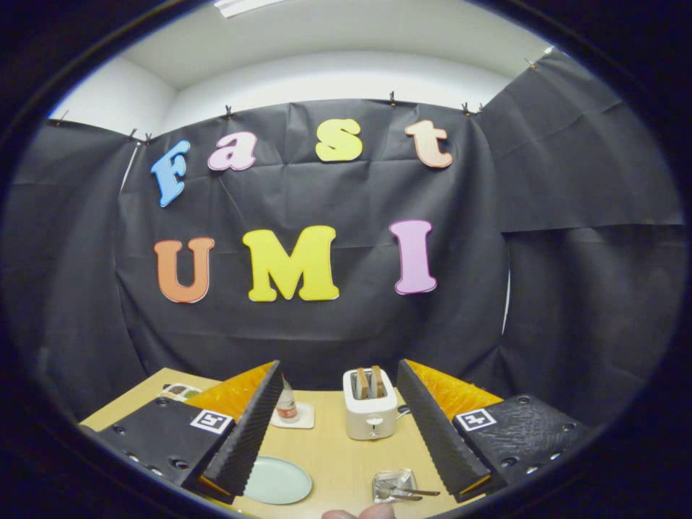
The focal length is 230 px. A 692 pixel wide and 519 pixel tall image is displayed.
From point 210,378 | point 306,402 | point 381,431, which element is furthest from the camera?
point 210,378

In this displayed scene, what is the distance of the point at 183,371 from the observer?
2.460 feet

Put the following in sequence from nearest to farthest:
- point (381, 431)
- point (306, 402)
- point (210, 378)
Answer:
point (381, 431) → point (306, 402) → point (210, 378)

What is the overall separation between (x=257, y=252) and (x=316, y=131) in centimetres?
66.7

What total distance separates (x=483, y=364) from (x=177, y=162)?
5.932 feet

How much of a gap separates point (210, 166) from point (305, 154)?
447mm

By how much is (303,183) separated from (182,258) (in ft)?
2.038

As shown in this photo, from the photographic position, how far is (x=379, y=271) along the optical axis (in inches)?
33.50

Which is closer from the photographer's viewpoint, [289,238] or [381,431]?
[381,431]

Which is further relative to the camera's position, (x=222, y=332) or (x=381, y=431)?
(x=222, y=332)

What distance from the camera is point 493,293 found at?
0.811 metres

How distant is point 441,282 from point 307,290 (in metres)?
0.518

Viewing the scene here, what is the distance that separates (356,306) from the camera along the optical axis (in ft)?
2.734

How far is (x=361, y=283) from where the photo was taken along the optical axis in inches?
33.31

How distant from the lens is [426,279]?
848mm

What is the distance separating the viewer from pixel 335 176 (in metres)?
0.872

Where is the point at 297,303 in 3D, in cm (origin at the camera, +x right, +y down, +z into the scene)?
(-17.8, 18.3, 82.8)

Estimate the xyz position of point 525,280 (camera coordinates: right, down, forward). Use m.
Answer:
(0.709, 0.091, 0.705)

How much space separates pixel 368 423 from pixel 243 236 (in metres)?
0.817

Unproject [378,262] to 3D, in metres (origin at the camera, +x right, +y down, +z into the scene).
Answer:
(0.121, 0.010, 0.855)

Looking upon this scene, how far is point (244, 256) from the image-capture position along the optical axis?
0.826 meters

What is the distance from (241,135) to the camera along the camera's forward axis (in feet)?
2.829
